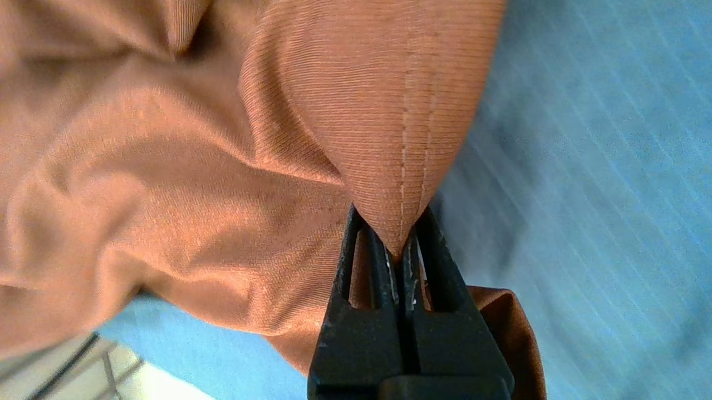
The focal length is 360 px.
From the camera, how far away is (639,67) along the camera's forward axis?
0.11 meters

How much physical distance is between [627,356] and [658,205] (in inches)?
2.56

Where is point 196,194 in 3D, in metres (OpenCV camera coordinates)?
(-0.065, -0.002, 0.147)

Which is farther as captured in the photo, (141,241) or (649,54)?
(141,241)

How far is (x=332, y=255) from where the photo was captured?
5.53 inches

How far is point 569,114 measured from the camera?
122 mm

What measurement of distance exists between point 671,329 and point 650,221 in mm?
44

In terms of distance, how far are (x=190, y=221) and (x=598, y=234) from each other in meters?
0.16

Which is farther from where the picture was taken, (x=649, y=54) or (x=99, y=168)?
(x=99, y=168)

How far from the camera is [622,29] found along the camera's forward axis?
4.30 inches

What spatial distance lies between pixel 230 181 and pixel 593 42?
5.41 inches

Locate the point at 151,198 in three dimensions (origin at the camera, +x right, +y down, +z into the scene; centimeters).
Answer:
(-8.6, 0.0, 15.0)

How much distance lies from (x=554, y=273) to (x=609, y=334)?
34 millimetres

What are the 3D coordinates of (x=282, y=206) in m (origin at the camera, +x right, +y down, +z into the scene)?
(-0.030, 0.003, 0.146)

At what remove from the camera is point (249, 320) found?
15.5cm

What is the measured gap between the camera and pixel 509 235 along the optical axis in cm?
14.4

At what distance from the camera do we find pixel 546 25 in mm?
115

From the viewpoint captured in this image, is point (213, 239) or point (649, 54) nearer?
point (649, 54)

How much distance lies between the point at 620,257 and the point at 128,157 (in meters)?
0.20

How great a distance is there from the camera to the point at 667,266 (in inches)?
4.94

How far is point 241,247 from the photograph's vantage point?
150 mm
